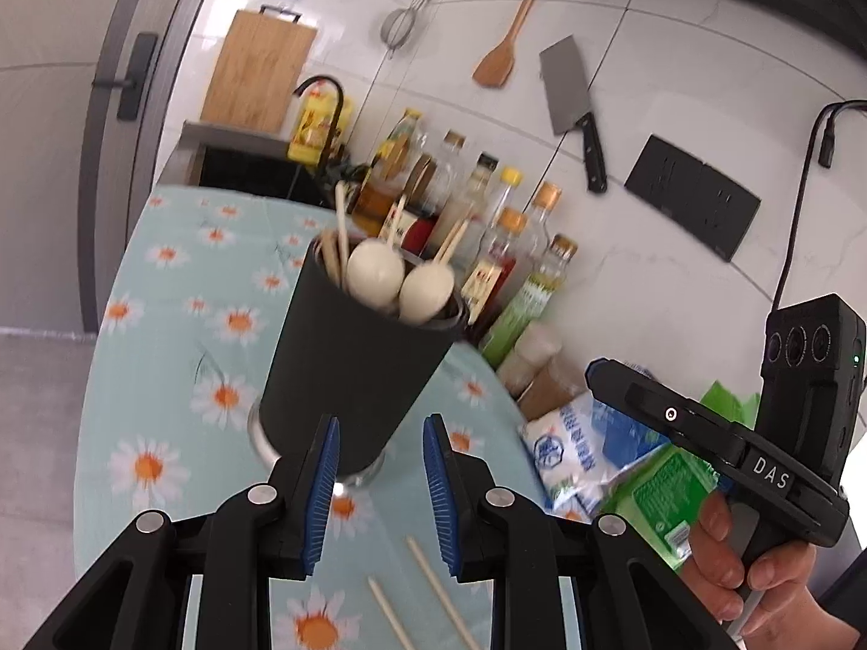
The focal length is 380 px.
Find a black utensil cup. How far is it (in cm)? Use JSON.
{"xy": [346, 358], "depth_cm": 20.2}
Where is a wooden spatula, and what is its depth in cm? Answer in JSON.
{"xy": [491, 74], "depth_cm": 57.0}
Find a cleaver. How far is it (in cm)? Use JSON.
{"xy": [562, 65], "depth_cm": 43.3}
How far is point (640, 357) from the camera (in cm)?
37.3
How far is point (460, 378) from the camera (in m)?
0.46
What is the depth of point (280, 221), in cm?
62.6
